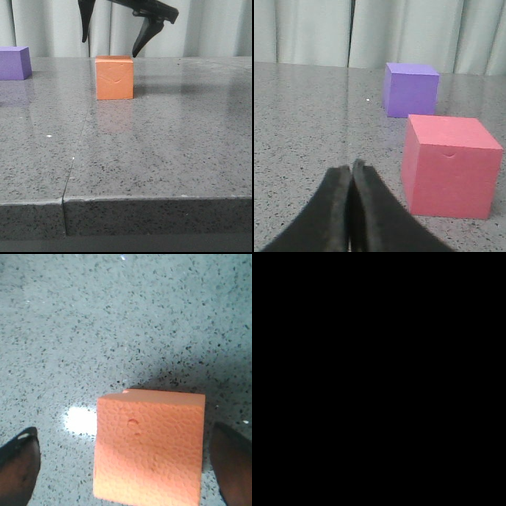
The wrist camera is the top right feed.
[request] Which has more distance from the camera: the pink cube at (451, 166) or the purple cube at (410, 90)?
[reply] The purple cube
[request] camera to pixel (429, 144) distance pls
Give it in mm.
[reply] Roughly 259 mm
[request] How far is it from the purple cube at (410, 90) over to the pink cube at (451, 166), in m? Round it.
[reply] Roughly 0.21 m
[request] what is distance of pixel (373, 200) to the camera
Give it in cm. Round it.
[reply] Roughly 9 cm
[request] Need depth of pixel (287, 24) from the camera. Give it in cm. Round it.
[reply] Roughly 68 cm
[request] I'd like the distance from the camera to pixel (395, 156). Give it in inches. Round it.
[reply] Roughly 15 in
